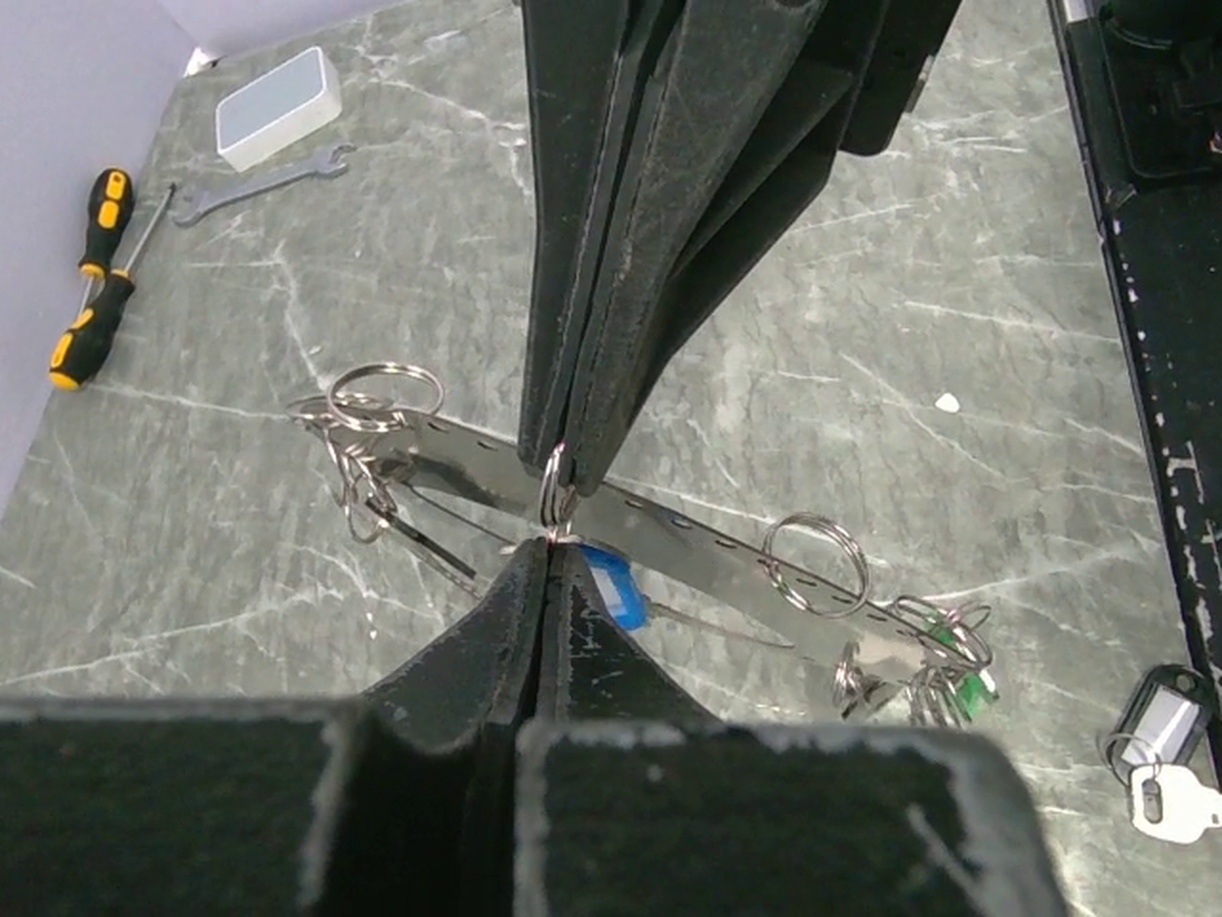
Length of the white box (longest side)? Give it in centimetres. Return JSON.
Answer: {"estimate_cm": 11.2}
